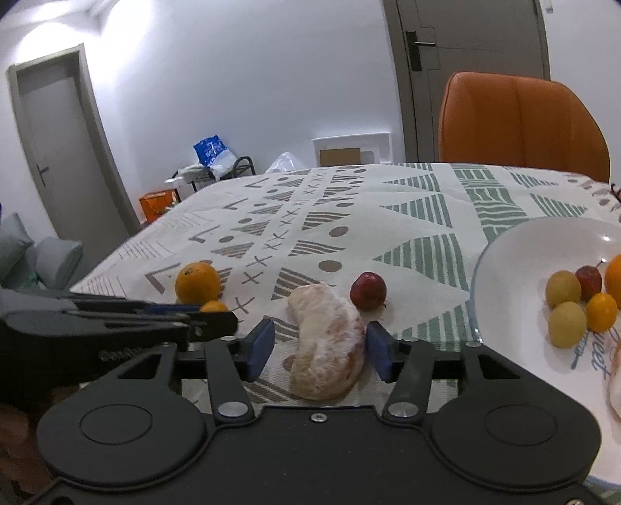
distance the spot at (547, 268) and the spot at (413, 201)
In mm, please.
approx 167 millimeters
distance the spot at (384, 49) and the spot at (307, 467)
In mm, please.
approx 1661 millimeters
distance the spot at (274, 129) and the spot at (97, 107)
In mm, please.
approx 1752 millimeters
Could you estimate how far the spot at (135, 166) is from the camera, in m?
Somewhere near 2.171 meters.
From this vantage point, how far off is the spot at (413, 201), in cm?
Roughly 30.0 centimeters from the viewpoint.
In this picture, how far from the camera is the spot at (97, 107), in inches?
68.0 inches from the camera.
